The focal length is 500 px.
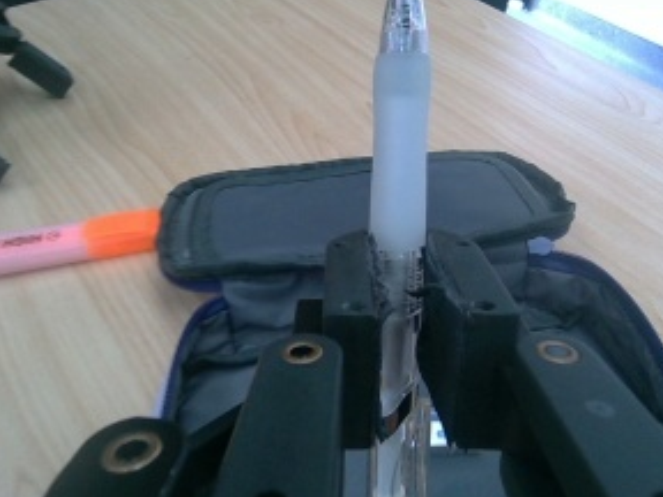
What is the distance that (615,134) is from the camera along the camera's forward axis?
363 mm

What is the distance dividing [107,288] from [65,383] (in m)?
0.05

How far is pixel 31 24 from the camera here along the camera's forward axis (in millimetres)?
466

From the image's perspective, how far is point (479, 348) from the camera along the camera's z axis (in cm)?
7.3

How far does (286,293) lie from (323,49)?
10.84 inches

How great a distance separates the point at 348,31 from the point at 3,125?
0.29 metres

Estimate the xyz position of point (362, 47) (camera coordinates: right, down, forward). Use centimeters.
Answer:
(2.8, -17.9, 44.2)

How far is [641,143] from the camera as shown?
357 millimetres

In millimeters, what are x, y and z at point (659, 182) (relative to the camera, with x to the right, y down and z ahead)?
(223, -45, 328)

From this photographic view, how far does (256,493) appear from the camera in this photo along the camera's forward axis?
49 millimetres

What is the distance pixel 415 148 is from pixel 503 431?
56 millimetres

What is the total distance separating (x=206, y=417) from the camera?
21.8 centimetres

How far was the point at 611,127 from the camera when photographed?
36.9 cm

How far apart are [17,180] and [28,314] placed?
0.362ft

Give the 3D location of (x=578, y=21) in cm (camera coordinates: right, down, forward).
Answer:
(93.2, -85.3, 182.0)

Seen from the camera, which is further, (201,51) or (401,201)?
(201,51)

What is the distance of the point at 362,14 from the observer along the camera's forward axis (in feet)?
1.58

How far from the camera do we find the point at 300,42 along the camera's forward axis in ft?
1.46

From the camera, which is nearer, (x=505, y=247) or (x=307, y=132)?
(x=505, y=247)

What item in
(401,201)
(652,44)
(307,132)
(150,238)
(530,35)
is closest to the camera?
(401,201)

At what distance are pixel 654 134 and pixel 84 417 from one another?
412mm

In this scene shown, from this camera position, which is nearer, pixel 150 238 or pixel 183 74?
pixel 150 238

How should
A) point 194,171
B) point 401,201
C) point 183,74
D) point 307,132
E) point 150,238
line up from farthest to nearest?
point 183,74
point 307,132
point 194,171
point 150,238
point 401,201
